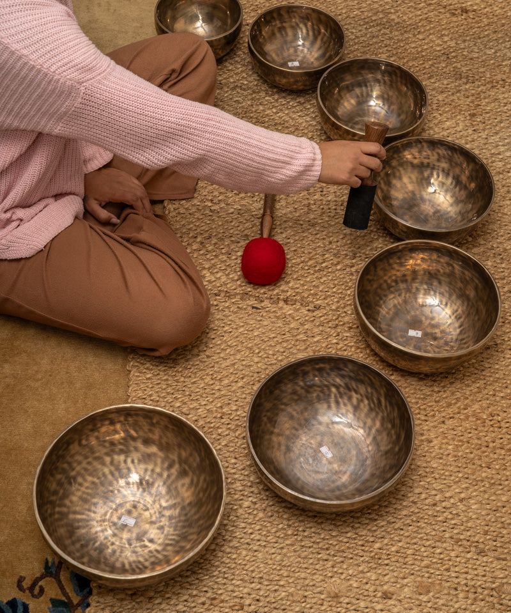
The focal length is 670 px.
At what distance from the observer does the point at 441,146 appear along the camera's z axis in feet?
5.12

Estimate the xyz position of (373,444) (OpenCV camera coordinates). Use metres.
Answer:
(0.21, 0.24, 1.18)

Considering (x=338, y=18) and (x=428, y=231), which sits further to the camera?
(x=338, y=18)

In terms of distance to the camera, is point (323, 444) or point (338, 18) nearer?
point (323, 444)

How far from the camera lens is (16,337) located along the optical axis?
1.34 m

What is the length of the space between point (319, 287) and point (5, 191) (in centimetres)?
64

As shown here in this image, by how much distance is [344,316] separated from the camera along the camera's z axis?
1370 mm

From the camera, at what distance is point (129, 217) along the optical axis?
1.37 m

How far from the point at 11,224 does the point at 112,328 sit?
10.1 inches

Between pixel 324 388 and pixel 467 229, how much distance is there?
475mm

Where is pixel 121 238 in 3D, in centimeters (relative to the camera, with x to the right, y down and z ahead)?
(-26, -13, 131)

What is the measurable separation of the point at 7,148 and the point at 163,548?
689mm

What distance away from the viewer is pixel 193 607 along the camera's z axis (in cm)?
103

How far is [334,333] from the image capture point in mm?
1342

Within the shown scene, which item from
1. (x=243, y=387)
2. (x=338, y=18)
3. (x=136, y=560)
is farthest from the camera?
(x=338, y=18)

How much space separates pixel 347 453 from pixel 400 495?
0.37 ft

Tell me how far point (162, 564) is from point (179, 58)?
1.10 meters

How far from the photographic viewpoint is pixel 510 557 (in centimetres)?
108

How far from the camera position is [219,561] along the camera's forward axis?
108cm

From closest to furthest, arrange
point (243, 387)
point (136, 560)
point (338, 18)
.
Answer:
point (136, 560) < point (243, 387) < point (338, 18)

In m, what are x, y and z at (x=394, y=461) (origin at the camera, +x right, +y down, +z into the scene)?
(0.23, 0.26, 1.13)

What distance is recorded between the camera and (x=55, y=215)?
4.09 ft

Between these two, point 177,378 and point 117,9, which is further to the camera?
point 117,9
